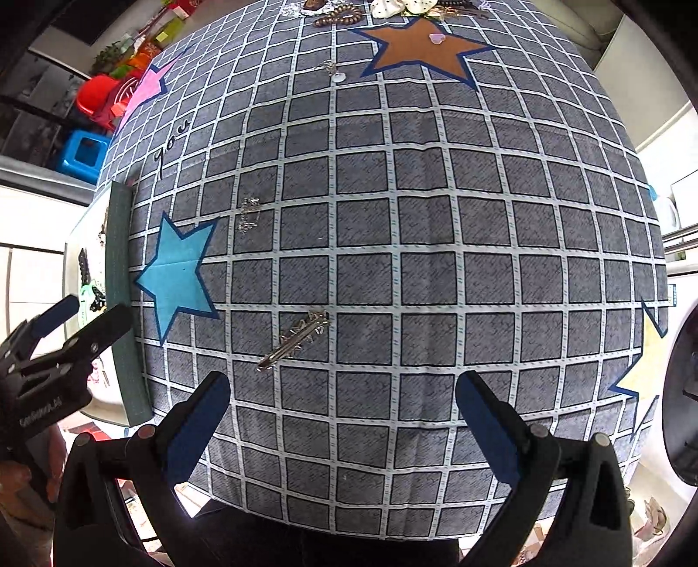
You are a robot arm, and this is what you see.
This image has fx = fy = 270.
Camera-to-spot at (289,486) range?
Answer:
The spot at (289,486) sits about 7.2 inches away.
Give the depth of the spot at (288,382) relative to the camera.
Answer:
About 7.4 inches.
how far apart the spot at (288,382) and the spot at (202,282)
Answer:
About 4.5 inches, straight-line.
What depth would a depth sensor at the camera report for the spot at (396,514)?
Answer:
6.4 inches.
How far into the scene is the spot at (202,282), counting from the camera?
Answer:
The spot at (202,282) sits about 8.3 inches away.
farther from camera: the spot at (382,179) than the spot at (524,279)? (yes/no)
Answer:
Yes.
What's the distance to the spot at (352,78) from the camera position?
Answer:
Maybe 7.3 inches.
